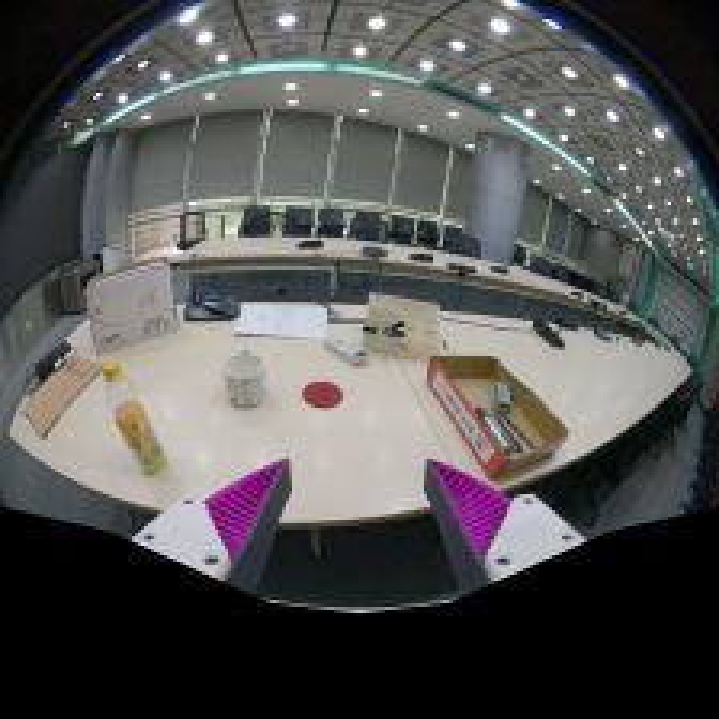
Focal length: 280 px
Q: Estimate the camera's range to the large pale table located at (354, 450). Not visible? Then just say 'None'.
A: approximately 0.493 meters
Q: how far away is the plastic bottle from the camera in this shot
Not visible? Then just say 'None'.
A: approximately 0.308 meters
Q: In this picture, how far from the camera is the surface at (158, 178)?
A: approximately 3.259 meters
